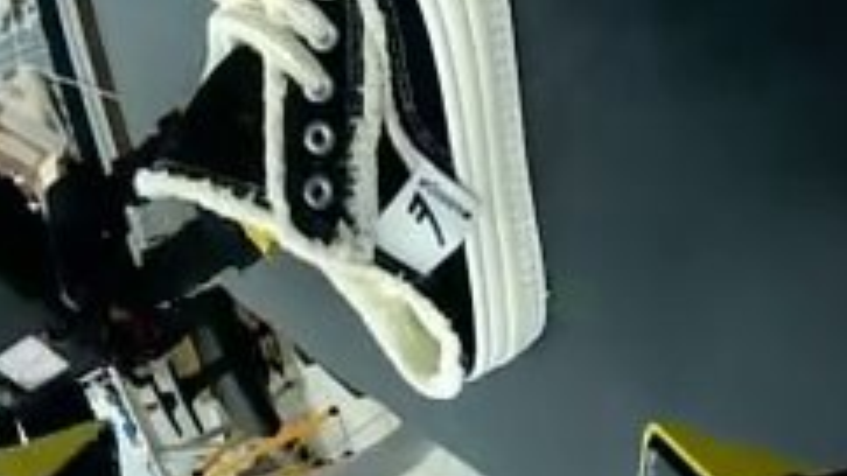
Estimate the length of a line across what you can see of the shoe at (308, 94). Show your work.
Actual size ≈ 12.4 cm
Endpoints: (184, 111), (517, 68)
Size in the image = √((517 - 184)² + (111 - 68)²) = 336 px
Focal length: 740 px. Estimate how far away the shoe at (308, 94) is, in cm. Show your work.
Distance from the camera = focal length · actual size / size in the image = 740 · 12.4 / 336 = 27.3 cm
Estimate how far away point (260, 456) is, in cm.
308.1
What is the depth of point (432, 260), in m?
0.28
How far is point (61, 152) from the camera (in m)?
1.52
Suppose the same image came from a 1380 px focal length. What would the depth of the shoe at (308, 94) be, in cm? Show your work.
Distance from the camera = focal length · actual size / size in the image = 1380 · 12.4 / 336 = 50.9 cm
